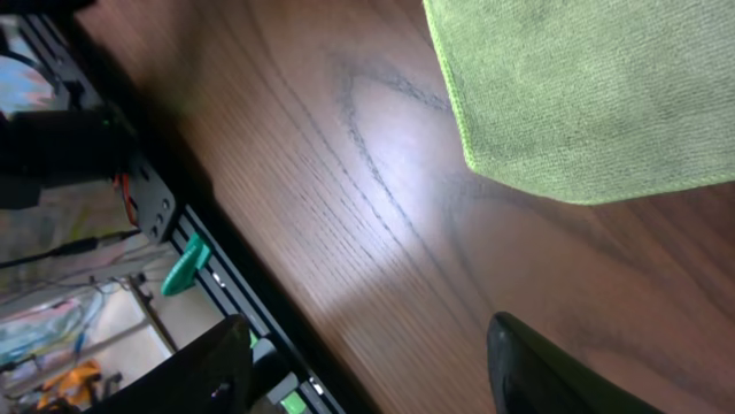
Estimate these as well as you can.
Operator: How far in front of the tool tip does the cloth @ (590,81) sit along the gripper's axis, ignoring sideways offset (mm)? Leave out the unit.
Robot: 98
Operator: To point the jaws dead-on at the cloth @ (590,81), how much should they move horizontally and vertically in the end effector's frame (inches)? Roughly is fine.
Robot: right 4; up 2
